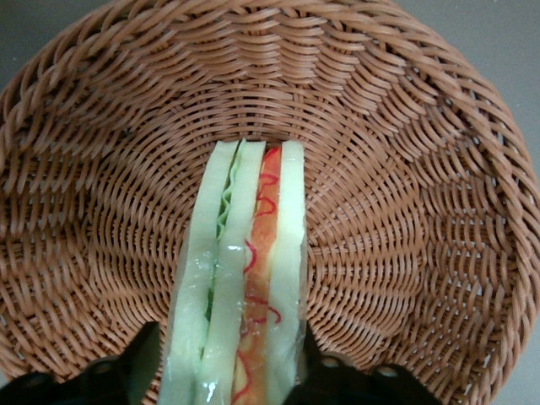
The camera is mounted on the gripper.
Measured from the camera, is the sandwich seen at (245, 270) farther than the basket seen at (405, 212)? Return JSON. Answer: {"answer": false}
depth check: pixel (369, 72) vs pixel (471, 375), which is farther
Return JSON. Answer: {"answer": "pixel (471, 375)"}
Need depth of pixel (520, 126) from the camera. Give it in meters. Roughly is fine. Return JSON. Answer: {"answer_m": 0.20}
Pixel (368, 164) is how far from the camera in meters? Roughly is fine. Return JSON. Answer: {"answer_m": 0.19}
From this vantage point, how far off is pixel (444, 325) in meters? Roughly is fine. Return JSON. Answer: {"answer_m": 0.20}
